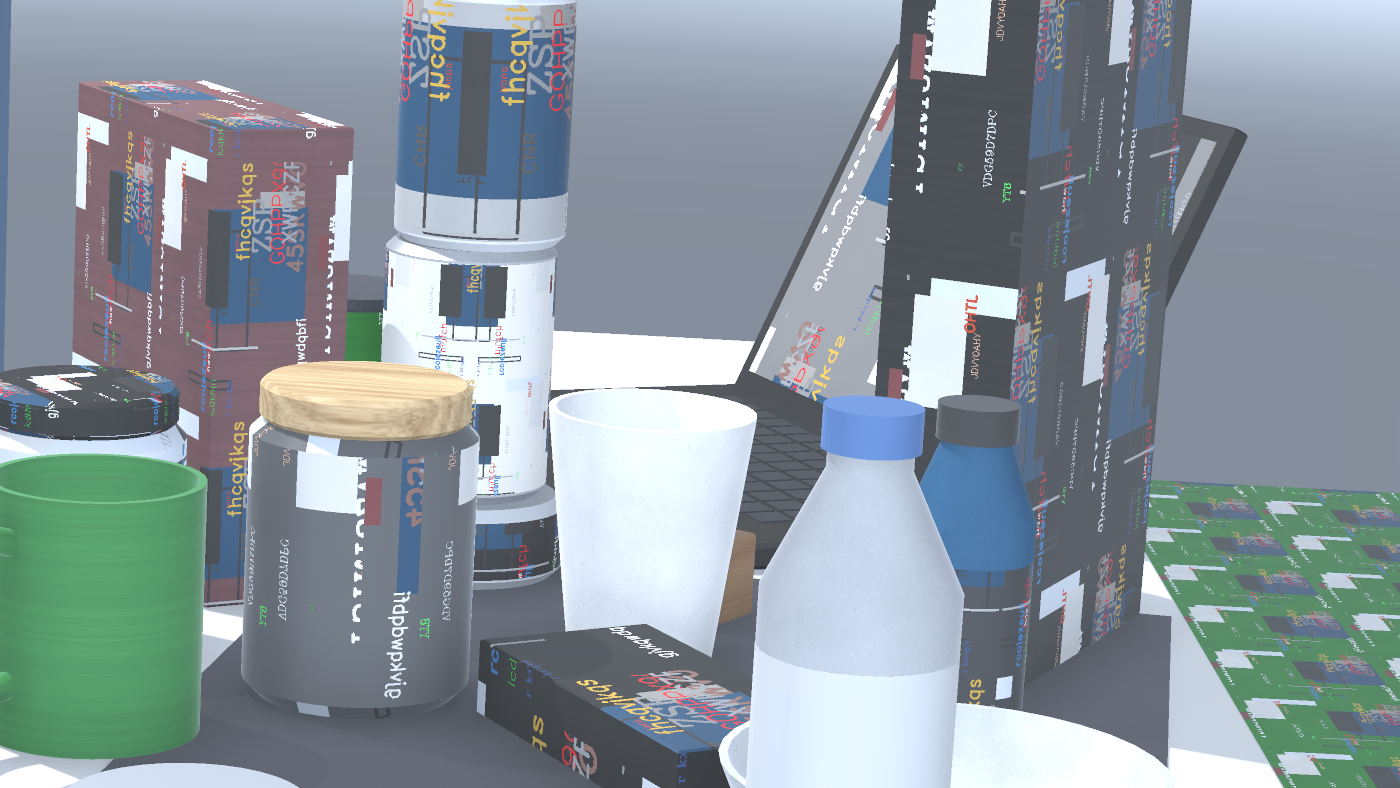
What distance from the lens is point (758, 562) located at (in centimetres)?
158.8

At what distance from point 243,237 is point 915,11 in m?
0.294

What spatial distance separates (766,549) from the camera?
5.211 feet

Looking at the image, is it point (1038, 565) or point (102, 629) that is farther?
point (1038, 565)

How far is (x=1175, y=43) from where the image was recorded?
4.874ft

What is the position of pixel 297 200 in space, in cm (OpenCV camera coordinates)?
(-16.4, -7.9, 145.7)

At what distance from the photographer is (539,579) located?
1.542 m

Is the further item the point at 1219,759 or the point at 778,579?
the point at 1219,759

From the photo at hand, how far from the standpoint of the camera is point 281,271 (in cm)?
145.9

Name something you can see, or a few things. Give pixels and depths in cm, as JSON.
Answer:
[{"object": "cup", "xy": [648, 507], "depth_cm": 139.2}, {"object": "jar", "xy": [360, 539], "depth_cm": 131.2}]

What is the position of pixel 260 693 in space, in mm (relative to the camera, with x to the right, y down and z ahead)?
(-166, 113, 1343)

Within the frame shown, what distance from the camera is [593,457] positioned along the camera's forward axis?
139.3 centimetres

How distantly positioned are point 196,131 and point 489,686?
276mm

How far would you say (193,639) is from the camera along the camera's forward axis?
1.286 metres

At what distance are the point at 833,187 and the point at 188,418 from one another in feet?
1.828

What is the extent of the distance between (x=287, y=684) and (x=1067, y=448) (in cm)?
33.0

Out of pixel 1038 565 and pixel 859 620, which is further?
pixel 1038 565

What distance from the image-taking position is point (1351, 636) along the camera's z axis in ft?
16.464
